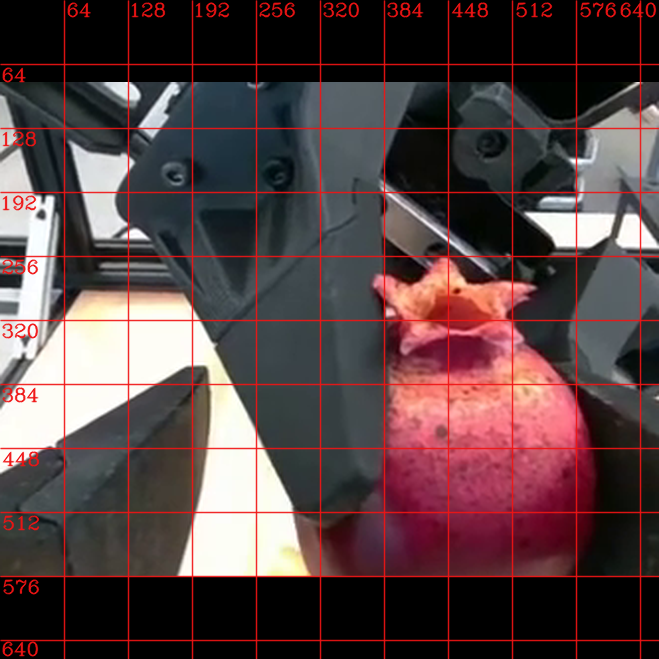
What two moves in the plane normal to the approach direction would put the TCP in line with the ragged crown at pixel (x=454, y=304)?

1 cm to the right, 2 cm up

